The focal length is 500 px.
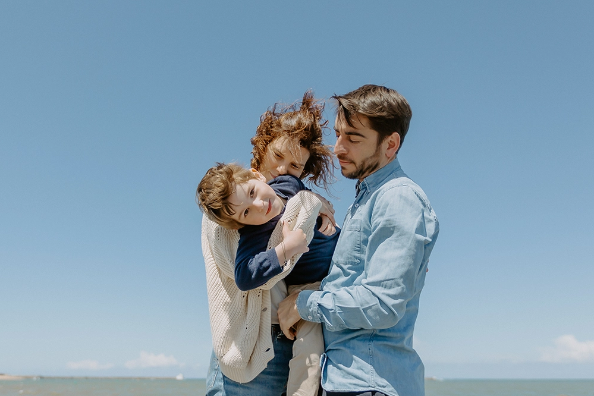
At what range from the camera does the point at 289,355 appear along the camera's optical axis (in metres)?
1.95

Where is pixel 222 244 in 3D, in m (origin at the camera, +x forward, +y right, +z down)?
(1.97, -0.29, 0.18)

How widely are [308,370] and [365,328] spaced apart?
290 mm

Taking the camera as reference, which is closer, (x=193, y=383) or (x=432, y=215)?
(x=432, y=215)

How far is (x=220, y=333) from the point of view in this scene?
6.09 ft

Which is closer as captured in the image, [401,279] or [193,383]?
[401,279]

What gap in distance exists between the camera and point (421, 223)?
5.70 ft

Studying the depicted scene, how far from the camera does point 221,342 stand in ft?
6.03

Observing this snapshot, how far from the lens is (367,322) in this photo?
1648 millimetres

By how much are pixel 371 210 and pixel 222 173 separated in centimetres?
57

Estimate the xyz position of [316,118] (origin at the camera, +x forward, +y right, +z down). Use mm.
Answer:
(2256, 83, -357)

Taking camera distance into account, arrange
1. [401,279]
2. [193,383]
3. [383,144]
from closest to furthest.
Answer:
[401,279]
[383,144]
[193,383]

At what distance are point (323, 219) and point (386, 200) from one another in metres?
0.43

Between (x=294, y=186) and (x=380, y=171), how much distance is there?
1.21 ft

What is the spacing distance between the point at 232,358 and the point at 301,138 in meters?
0.95

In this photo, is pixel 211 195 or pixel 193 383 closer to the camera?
pixel 211 195

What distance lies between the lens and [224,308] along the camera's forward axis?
6.33ft

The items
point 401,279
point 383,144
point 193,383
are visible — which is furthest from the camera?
point 193,383

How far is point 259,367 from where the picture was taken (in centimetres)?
184

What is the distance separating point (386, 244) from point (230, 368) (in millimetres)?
716

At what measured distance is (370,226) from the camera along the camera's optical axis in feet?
6.02

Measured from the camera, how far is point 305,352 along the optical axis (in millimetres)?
1854

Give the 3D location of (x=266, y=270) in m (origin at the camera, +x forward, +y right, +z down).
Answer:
(1.76, -0.11, 0.25)
